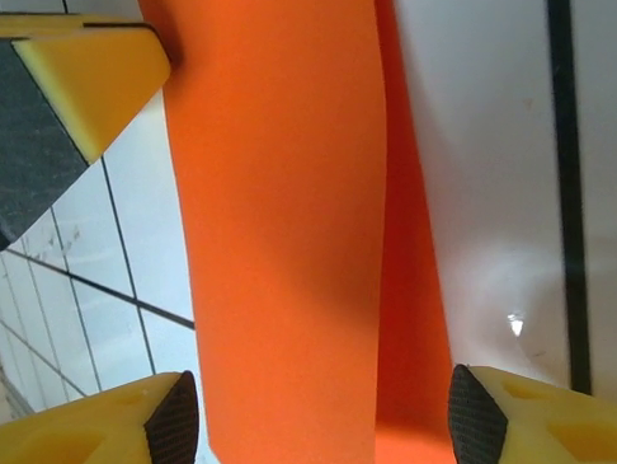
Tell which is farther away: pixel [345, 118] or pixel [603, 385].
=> pixel [345, 118]
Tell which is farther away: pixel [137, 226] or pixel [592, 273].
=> pixel [137, 226]
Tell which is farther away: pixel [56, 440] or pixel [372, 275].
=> pixel [372, 275]
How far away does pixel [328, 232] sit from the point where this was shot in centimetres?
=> 12.5cm
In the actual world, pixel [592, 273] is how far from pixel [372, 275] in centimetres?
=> 4.8cm
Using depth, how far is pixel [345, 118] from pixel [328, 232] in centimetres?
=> 2.9cm
